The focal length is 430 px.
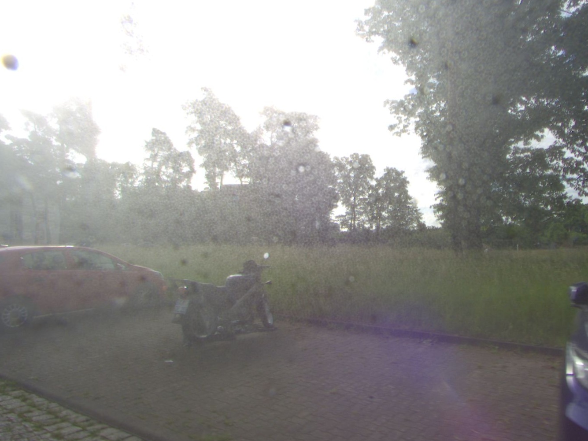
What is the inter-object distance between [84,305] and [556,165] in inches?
1045

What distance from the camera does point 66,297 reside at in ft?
28.6

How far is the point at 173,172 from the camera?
78919 millimetres

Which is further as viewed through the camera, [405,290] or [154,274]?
[154,274]

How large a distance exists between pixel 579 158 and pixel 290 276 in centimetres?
2264

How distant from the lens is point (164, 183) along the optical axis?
8130 cm

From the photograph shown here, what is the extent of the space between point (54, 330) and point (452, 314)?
705 cm

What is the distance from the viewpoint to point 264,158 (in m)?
60.8

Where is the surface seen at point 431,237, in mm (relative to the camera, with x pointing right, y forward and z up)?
(24387, 74477, -2875)

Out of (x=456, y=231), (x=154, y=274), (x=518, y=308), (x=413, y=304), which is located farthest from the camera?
(x=456, y=231)

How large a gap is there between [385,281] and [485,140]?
46.6ft

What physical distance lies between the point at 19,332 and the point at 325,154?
163 feet

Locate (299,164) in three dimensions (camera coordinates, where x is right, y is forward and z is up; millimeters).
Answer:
(888, 59763, 7349)

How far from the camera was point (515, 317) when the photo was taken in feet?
21.2

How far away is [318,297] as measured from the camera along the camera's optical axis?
857 centimetres

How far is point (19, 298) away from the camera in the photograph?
816 cm

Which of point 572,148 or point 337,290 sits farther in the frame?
point 572,148

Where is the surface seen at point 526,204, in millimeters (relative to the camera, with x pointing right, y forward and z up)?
(14282, 25341, 944)

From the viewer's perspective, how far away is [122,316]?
958cm

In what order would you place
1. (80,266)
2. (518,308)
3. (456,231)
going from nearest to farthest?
1. (518,308)
2. (80,266)
3. (456,231)

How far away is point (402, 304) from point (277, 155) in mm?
50362

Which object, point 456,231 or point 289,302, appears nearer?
point 289,302

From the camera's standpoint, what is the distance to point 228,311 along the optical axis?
22.3 ft
